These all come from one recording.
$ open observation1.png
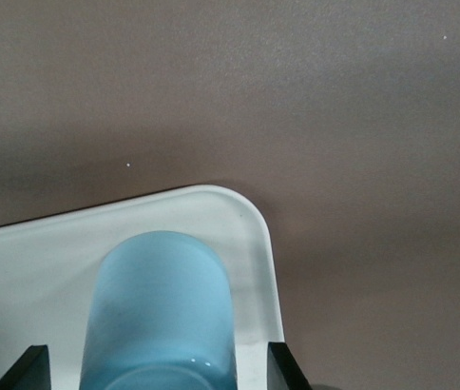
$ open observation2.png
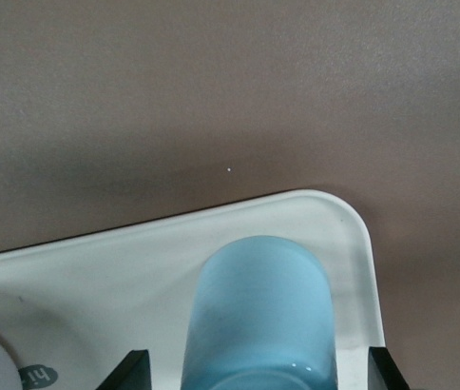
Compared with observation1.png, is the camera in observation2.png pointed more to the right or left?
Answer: left
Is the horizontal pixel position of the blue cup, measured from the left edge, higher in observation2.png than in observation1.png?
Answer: yes
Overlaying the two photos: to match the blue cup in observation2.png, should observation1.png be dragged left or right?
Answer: right
